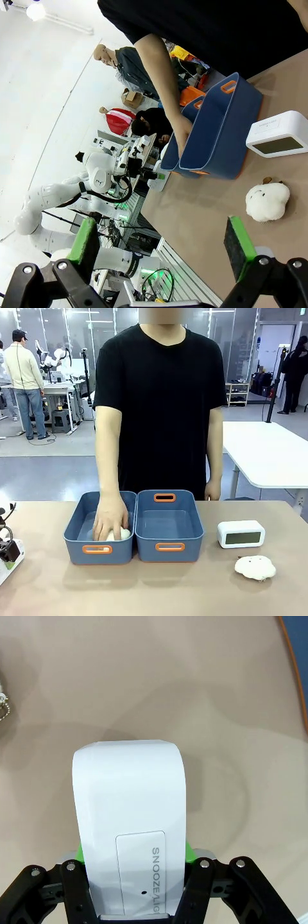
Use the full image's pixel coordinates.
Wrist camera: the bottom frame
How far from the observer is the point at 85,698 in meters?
0.152

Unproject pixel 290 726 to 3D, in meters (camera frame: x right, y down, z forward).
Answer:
(0.123, -0.038, 0.181)

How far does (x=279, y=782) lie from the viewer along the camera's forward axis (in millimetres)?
188

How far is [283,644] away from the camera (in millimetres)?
167

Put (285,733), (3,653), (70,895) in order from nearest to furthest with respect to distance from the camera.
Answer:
1. (70,895)
2. (3,653)
3. (285,733)

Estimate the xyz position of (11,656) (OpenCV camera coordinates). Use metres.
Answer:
(-0.104, -0.086, 0.136)

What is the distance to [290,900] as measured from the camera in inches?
8.79

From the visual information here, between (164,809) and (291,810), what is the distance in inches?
6.46

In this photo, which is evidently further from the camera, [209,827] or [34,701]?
[209,827]

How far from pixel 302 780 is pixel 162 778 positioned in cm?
17.1

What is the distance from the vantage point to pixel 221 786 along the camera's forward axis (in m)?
0.179

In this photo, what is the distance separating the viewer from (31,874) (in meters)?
0.092

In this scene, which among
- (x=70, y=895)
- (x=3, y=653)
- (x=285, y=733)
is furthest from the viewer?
(x=285, y=733)

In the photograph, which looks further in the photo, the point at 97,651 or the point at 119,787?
the point at 97,651

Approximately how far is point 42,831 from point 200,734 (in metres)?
0.143

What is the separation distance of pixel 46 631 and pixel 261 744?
0.190 meters

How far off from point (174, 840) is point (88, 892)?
0.044 meters

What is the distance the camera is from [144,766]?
0.095m

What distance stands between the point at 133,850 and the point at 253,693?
0.151m

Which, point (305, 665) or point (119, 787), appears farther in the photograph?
point (305, 665)

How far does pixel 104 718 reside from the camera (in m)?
0.157

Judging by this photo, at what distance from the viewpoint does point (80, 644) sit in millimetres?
144

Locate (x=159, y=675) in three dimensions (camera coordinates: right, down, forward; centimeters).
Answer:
(0.5, -6.7, 15.7)
